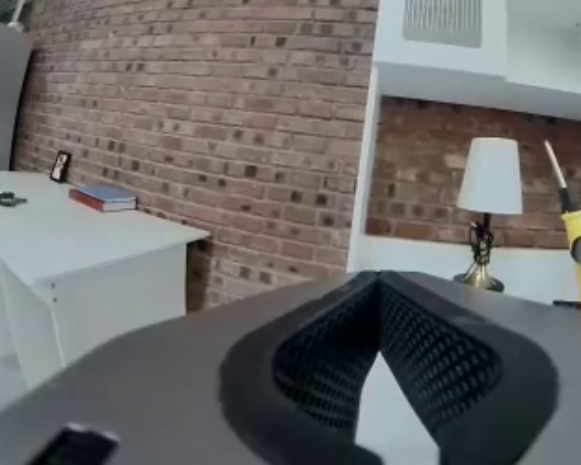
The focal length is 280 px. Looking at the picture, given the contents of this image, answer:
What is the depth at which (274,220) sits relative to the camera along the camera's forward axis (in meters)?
0.980

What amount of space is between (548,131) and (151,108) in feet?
4.869

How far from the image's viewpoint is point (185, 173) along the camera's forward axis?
1.062 m

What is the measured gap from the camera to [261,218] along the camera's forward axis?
0.994 m

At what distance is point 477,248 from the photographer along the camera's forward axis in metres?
0.601

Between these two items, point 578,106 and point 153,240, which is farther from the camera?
point 153,240

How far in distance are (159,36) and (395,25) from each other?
1046 millimetres

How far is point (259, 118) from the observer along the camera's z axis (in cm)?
92.4

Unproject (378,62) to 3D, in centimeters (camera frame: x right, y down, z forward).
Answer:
(17.0, -34.6, 48.5)

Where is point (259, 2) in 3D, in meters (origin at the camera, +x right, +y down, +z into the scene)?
(-0.169, -0.823, 0.839)

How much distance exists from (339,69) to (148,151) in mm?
819

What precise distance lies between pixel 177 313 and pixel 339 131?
0.802 meters

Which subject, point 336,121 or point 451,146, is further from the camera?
point 336,121

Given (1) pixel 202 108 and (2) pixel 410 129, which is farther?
(1) pixel 202 108

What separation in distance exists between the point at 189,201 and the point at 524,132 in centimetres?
119.6

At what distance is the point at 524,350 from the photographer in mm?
54

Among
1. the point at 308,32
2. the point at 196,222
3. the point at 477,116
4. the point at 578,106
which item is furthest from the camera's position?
the point at 196,222

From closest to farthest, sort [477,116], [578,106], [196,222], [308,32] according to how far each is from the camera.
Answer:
1. [578,106]
2. [477,116]
3. [308,32]
4. [196,222]

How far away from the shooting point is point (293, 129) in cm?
89.3

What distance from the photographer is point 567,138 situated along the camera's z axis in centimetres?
59.7

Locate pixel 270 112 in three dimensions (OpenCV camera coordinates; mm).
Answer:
(-80, -394, 907)

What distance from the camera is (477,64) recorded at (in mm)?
412

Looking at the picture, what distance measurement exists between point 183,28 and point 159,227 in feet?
2.544
